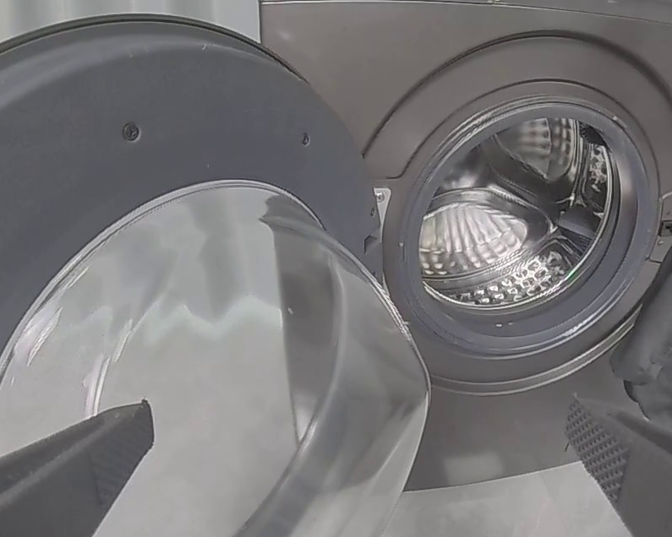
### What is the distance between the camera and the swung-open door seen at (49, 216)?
I'd estimate 15.9cm.

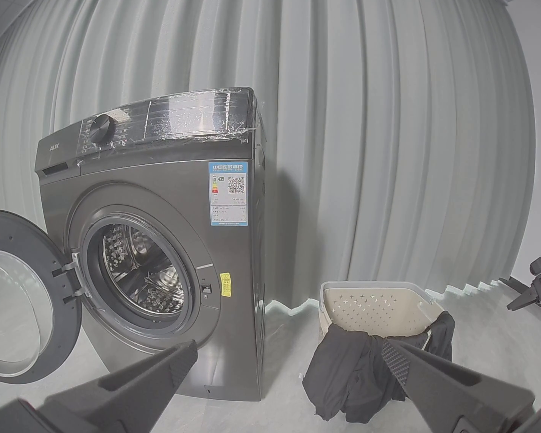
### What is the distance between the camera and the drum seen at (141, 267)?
I'd estimate 72.1cm.

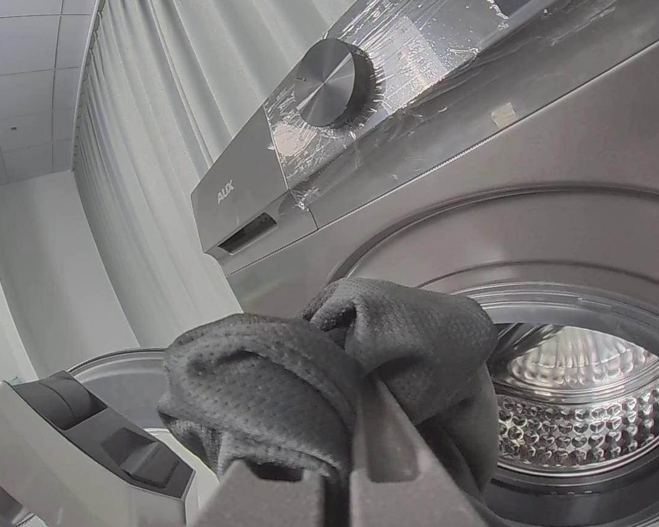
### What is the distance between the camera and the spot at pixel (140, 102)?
I'd estimate 146.4cm.

